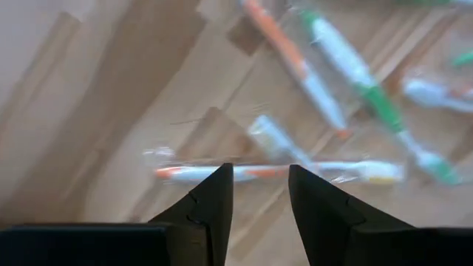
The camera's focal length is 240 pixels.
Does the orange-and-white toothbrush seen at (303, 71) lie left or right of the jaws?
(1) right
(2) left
1
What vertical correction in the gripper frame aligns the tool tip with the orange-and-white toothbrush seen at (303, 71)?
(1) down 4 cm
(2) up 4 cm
2
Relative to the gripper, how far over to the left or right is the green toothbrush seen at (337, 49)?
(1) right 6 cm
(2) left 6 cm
1
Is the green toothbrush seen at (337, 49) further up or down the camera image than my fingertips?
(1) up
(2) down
1
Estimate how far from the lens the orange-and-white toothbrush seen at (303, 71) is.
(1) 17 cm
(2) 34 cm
1
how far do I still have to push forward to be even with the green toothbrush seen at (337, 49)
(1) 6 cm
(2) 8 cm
2
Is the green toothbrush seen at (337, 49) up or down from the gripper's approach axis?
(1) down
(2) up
2
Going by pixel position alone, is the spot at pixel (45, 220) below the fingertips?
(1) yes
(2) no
1
